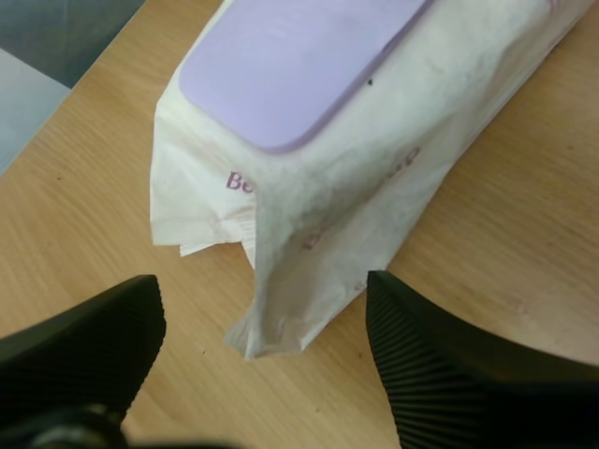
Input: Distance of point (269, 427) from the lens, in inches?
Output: 6.2in or so.
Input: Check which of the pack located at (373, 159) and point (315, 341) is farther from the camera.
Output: Point (315, 341), by depth.
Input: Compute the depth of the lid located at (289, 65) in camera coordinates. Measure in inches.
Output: Around 4.3in.
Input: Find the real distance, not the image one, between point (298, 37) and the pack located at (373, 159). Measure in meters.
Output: My estimate is 0.046m.
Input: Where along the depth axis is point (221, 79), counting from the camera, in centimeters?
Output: Close to 12.0cm.
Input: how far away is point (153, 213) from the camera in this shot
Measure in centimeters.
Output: It's roughly 15.9cm from the lens.
